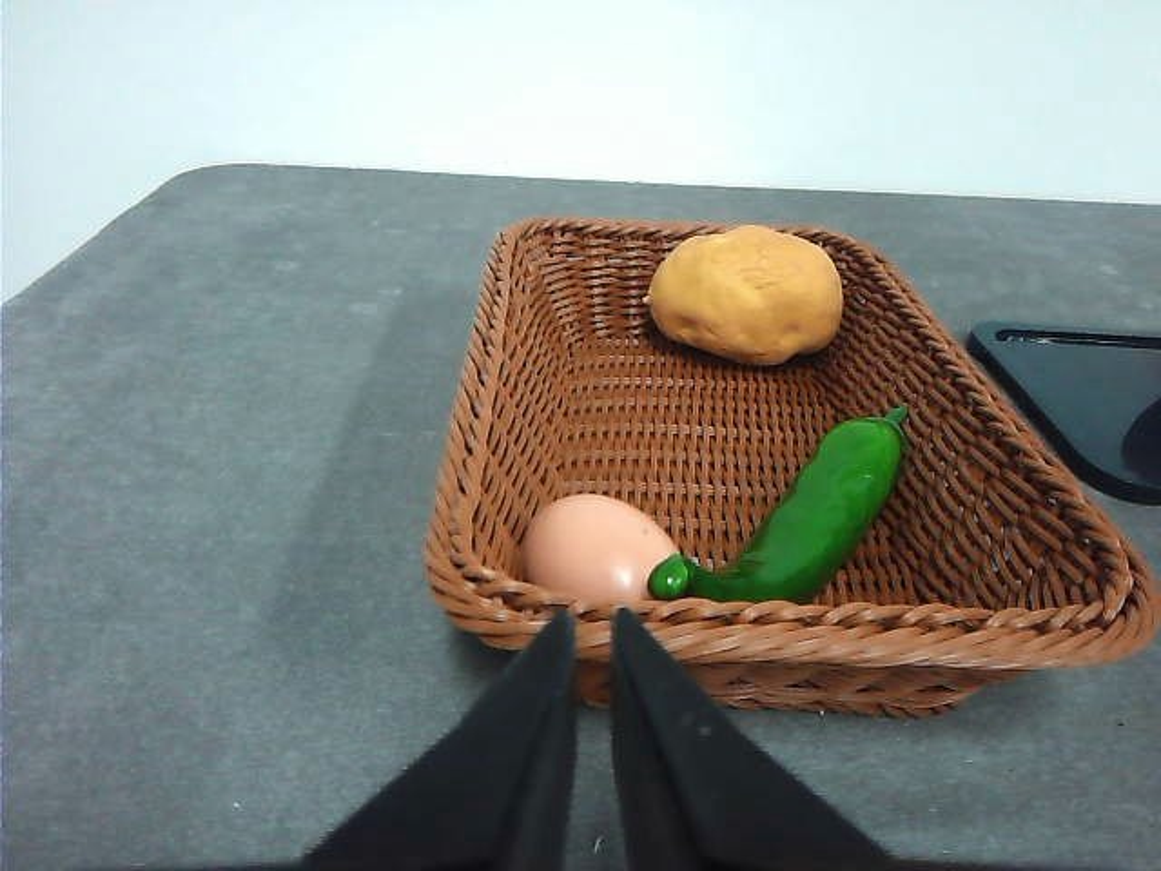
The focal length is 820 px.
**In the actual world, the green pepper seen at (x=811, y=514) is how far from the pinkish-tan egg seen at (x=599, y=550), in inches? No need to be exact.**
The distance is about 3 inches.

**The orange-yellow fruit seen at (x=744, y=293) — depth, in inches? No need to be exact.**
Close to 15 inches.

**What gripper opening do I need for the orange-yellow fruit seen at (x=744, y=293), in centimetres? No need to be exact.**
Close to 7 centimetres.

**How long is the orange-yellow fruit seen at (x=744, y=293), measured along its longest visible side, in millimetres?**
My estimate is 92 millimetres.

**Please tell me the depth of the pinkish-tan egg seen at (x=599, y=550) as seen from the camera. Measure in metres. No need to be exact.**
The camera is 0.24 metres from the pinkish-tan egg seen at (x=599, y=550).

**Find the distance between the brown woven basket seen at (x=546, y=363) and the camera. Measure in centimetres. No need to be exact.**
Estimated at 38 centimetres.

